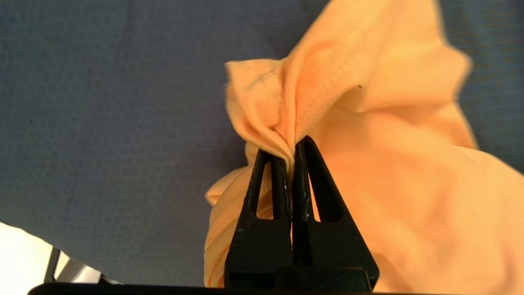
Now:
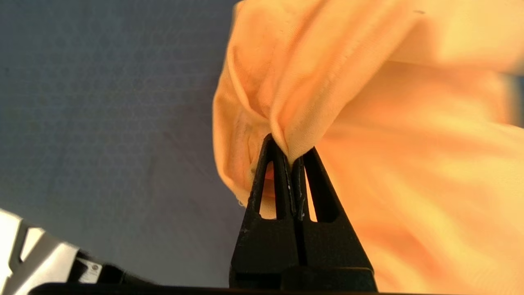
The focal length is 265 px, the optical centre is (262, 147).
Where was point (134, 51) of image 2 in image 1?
[128, 100]
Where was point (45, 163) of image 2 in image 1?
[61, 195]
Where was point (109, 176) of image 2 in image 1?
[112, 205]
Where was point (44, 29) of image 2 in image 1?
[58, 87]
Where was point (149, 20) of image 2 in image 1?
[140, 74]
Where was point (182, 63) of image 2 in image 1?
[167, 107]
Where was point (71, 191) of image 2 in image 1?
[81, 218]
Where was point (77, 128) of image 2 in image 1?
[85, 165]
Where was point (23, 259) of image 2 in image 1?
[56, 273]
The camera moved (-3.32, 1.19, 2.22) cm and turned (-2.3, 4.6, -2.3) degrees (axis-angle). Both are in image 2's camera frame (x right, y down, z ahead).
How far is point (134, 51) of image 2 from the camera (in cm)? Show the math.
Same point in image 1: (128, 100)
Lens distortion: small
With the camera's turn undone = (128, 100) rotated by (2.3, -4.6, 2.3) degrees = (101, 80)
Disparity in x = 101 - 134 = -33 px
Pixels from centre = 101 - 262 = -161 px
Depth = (focal length * move right - pixels from centre * move ahead) / disparity = (265 * (-3.32) - (-161) * 2.22) / (-33) = (-879.8 - (-357.42)) / (-33) = -522.38 / (-33) = 15.8 cm
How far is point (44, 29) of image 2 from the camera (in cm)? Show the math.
Same point in image 1: (58, 87)
Lens distortion: small
With the camera's turn undone = (58, 87) rotated by (2.3, -4.6, 2.3) degrees = (22, 62)
Disparity in y = 62 - 29 = 33 px
Pixels from centre = 62 - 147 = -85 px
Depth = (focal length * move down - pixels from centre * move ahead) / disparity = (265 * 1.19 - (-85) * 2.22) / 33 = (315.35 - (-188.7)) / 33 = 504.05 / 33 = 15.3 cm
